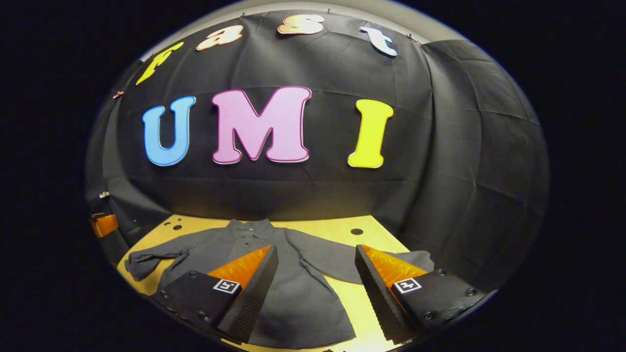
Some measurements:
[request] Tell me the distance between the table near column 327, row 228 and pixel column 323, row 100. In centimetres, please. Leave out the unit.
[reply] 63.4
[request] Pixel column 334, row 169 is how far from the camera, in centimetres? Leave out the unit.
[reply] 67.3
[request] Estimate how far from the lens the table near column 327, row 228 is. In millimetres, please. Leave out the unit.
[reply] 698
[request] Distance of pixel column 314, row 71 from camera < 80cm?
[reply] yep
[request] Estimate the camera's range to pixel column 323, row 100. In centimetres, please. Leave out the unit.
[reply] 55.6
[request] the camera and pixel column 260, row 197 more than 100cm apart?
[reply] nope
